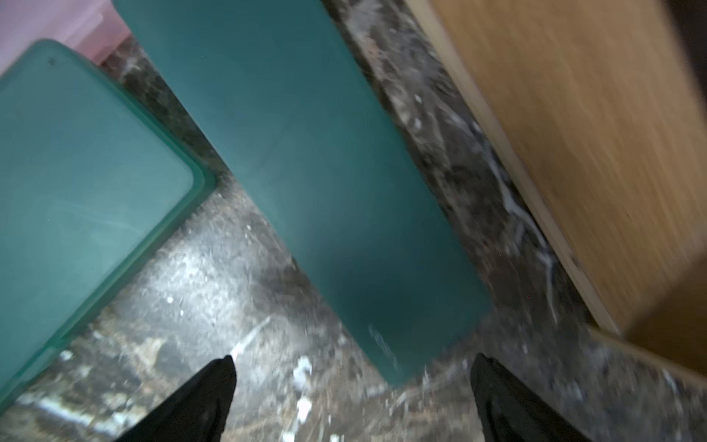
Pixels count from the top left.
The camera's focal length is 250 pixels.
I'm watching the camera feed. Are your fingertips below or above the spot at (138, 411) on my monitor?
Above.

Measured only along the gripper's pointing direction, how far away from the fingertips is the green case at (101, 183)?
Roughly 34 millimetres.

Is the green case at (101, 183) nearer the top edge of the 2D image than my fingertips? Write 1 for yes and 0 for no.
1.

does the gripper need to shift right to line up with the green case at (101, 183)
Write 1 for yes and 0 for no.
0

